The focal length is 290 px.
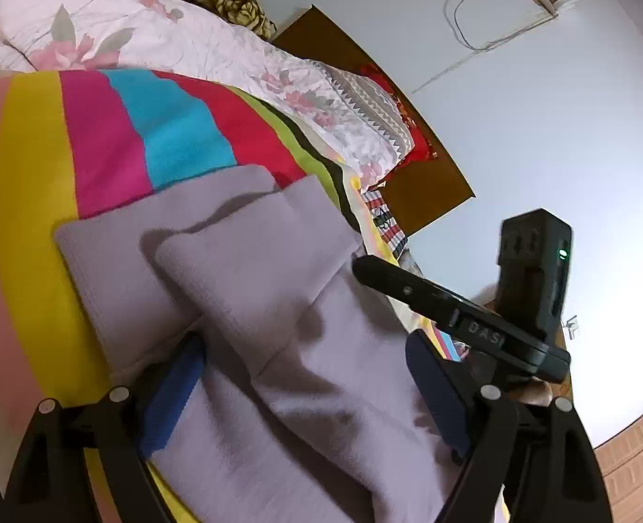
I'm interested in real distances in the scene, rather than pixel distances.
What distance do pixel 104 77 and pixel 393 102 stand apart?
1275 mm

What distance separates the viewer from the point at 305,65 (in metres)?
1.02

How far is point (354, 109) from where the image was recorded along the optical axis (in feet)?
3.40

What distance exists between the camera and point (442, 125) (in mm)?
1320

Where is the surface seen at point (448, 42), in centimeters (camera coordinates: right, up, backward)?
(72.6, 120.3, -113.8)

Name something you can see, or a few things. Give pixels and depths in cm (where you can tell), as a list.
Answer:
- brown headboard (425,185): 142.1 cm
- striped blanket (28,185)

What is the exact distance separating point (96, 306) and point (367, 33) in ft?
5.90

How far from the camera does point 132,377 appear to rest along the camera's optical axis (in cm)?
7.9

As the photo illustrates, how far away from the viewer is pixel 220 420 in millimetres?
94

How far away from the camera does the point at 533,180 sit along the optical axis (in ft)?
4.04

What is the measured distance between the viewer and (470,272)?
4.935 ft

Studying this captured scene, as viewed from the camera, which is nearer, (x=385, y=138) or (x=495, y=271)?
(x=385, y=138)

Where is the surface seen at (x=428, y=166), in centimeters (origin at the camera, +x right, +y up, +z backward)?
(56.4, 49.5, -138.1)

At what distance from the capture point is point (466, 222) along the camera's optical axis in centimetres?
143.4

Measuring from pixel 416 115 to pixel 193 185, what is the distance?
150.3 cm

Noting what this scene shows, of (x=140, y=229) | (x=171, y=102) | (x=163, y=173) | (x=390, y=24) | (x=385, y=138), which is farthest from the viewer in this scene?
(x=390, y=24)

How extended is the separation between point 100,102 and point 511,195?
5.543 feet

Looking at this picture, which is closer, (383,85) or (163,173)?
(163,173)
